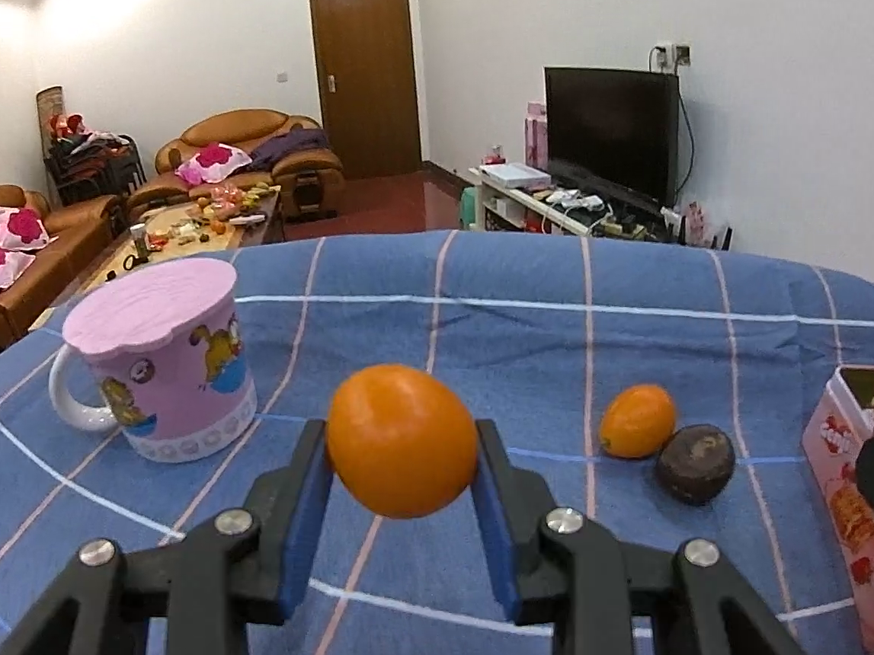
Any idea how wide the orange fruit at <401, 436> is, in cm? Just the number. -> 3.7
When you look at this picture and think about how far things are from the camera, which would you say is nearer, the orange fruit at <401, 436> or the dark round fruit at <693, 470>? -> orange fruit
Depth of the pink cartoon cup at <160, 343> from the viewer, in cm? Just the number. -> 18.4
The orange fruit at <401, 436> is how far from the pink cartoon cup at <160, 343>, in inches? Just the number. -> 5.4
